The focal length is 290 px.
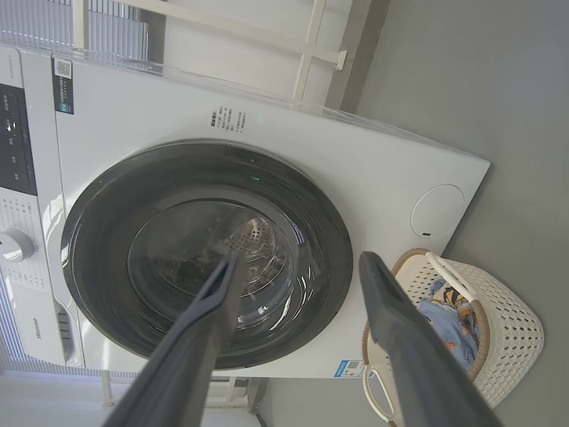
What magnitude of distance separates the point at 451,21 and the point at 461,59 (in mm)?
123

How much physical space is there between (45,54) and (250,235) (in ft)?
1.195

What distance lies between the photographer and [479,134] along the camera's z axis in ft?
1.723

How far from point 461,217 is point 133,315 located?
602 millimetres

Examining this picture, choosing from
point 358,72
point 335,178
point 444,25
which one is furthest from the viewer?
point 358,72

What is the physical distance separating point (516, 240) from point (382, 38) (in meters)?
0.819

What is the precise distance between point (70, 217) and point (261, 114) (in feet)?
0.993

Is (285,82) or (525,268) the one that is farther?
(285,82)

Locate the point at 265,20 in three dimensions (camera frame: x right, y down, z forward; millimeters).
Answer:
(-67, -689, 1044)

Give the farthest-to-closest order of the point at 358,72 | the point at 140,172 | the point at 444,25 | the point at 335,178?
1. the point at 358,72
2. the point at 444,25
3. the point at 335,178
4. the point at 140,172

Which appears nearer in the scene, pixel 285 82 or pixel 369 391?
pixel 369 391

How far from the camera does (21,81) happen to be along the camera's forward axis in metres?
0.358

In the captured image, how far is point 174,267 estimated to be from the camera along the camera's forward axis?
1.752ft

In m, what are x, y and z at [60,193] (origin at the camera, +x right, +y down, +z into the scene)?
(-0.321, -0.028, 0.424)

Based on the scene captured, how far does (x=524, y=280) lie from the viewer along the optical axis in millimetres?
409

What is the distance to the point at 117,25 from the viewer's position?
1.014 m

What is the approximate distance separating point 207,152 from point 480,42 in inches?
22.65

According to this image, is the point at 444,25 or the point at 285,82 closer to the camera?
the point at 444,25

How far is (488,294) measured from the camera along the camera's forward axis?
39.0 cm

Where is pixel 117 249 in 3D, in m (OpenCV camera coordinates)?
(-0.260, 0.057, 0.463)

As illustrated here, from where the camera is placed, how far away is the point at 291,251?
505mm

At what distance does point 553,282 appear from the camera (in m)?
0.371

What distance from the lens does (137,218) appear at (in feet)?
1.417
